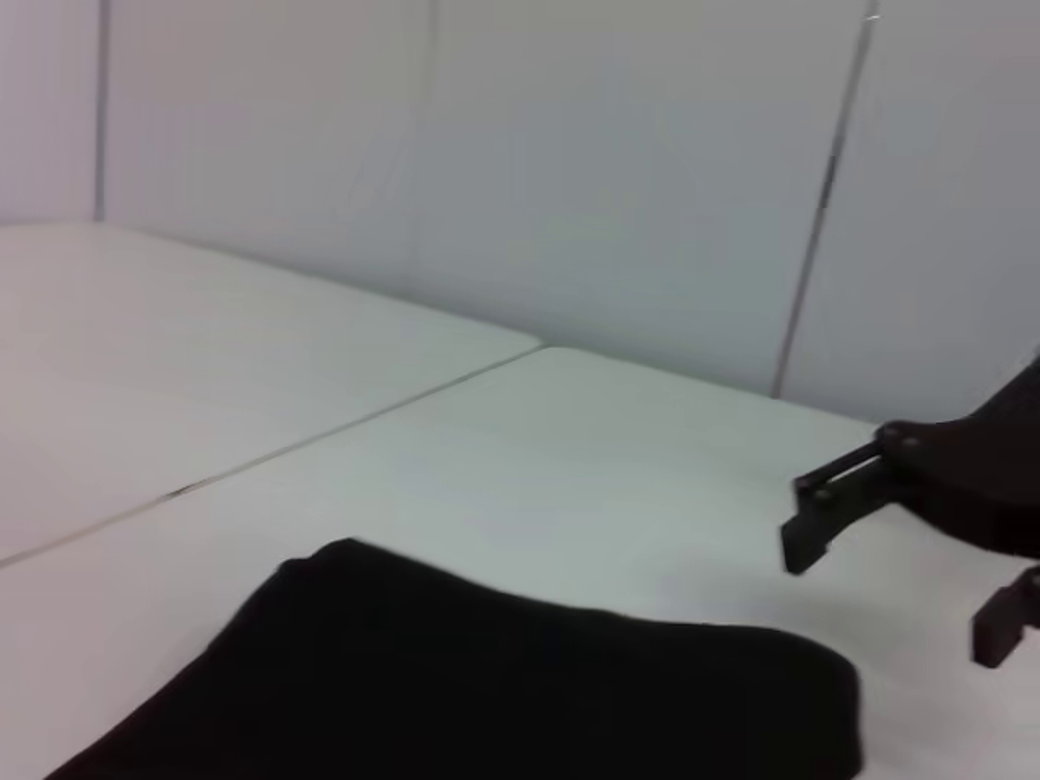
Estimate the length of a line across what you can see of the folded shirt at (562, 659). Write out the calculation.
Real size: about 25.4 cm
Endpoints: (194, 659), (847, 659)
Size in the image = 847 - 194 = 653 px
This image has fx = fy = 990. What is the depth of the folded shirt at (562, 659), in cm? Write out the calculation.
Distance from the camera = focal length * real size / size in the image = 990 * 25.4 / 653 = 38.5 cm
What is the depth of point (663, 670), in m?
0.394
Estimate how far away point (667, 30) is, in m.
0.796
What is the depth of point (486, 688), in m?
0.372
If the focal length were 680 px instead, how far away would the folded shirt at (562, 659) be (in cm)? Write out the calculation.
Distance from the camera = focal length * real size / size in the image = 680 * 25.4 / 653 = 26.5 cm
